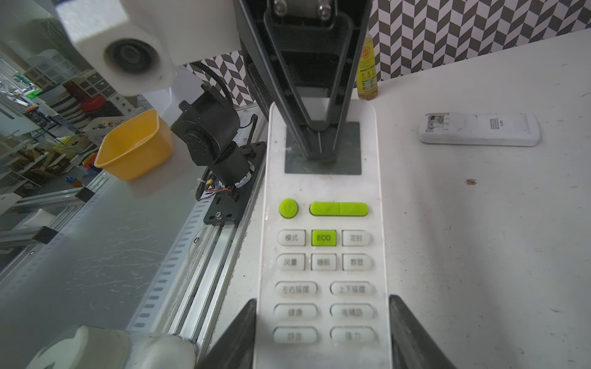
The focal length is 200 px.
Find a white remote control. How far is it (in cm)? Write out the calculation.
Position in the image: (323, 315)
Edge pixels: (262, 234), (383, 234)
Size in pixels = 383 - 262 = 121 px
Physical size ≈ 5.5 cm
Distance = focal length × physical size / size in pixels = 200 × 5.5 / 121 = 9.1 cm
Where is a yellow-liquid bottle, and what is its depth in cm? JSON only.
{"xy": [368, 90], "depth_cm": 46.0}
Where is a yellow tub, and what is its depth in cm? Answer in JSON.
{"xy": [136, 148], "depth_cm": 52.5}
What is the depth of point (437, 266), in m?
0.222
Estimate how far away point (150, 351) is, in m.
0.193
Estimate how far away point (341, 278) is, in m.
0.089
